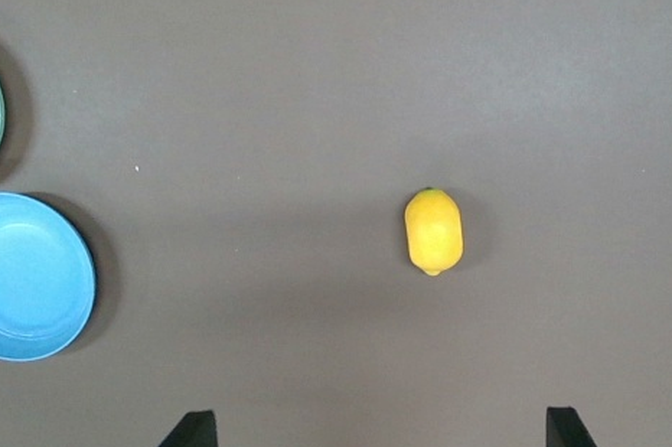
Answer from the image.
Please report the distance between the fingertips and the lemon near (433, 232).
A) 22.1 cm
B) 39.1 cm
B
